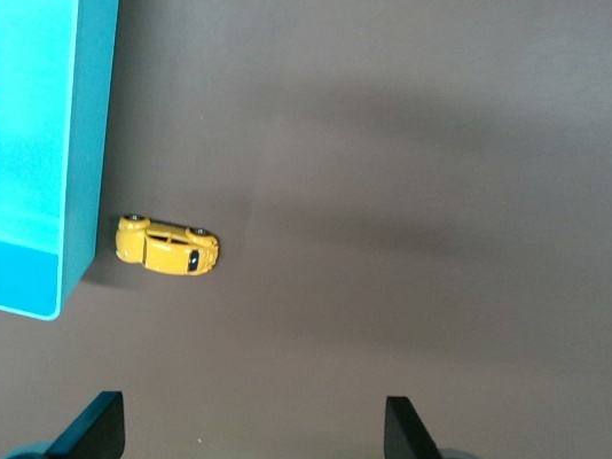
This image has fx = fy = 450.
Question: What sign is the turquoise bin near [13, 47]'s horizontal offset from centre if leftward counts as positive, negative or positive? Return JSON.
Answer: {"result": "positive"}

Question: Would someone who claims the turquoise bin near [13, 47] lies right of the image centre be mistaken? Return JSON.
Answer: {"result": "yes"}

